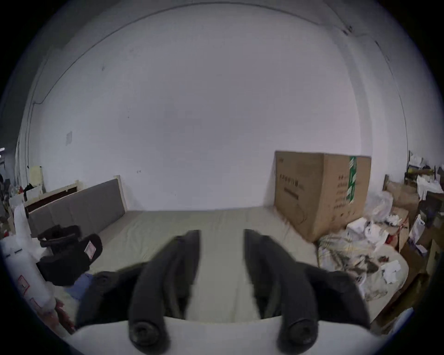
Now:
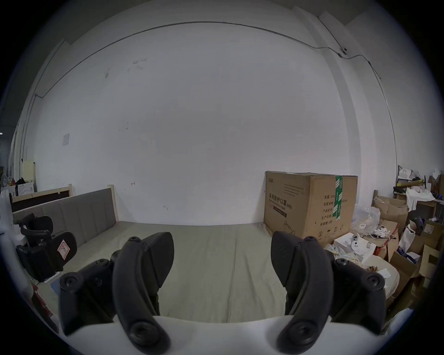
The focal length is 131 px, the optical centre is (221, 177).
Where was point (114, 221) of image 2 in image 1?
[123, 211]
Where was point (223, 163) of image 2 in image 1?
[230, 145]
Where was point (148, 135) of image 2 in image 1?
[150, 121]
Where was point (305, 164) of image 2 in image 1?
[316, 143]
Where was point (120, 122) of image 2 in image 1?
[121, 112]
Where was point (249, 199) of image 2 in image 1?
[259, 181]
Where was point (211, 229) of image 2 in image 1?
[220, 213]
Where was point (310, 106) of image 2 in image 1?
[318, 84]
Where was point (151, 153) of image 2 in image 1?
[155, 139]
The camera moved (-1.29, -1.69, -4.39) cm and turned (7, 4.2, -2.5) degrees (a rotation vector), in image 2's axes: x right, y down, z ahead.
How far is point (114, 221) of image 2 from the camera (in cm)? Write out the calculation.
Same point in image 1: (123, 211)
Lens distortion: too large to triangulate
Depth ~ 98.0 cm
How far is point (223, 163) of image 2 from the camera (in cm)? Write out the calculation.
Same point in image 1: (230, 145)
Lens distortion: small
Corrected for the turn = (230, 145) rotated by (-7, -4.2, 2.5) degrees = (221, 162)
Shift in x = 221 - 223 = -2 px, too small to triangulate
Depth ~ 111.6 cm
